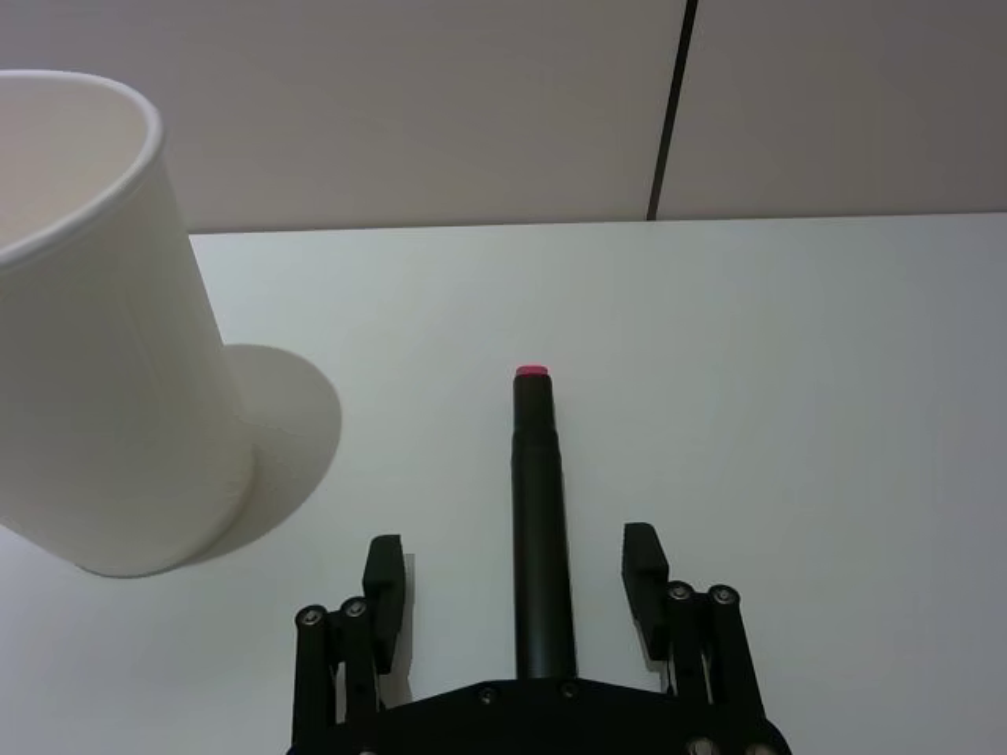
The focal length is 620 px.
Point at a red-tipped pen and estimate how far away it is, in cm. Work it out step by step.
Pixel: (535, 456)
Edges: (513, 524), (564, 522)
Span in pixels = √((564 − 513)² + (524 − 522)²) = 51 px
Physical span ≈ 1.5 cm
Distance from the camera = focal length × physical span / span in pixels = 620 × 1.5 / 51 = 18.2 cm
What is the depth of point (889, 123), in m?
0.263
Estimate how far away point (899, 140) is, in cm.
26.9
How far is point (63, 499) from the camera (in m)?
0.143
